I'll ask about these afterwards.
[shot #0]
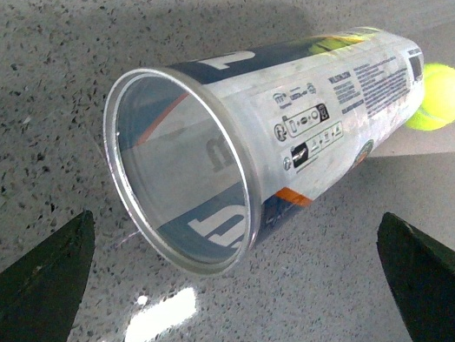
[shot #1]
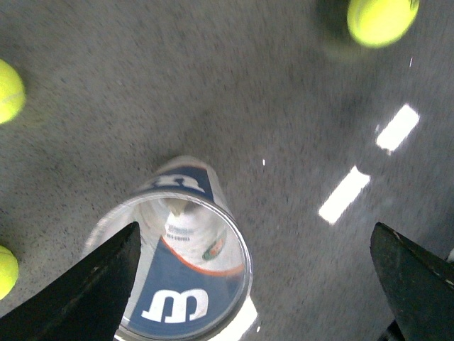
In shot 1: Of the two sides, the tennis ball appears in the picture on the right.
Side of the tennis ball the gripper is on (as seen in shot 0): left
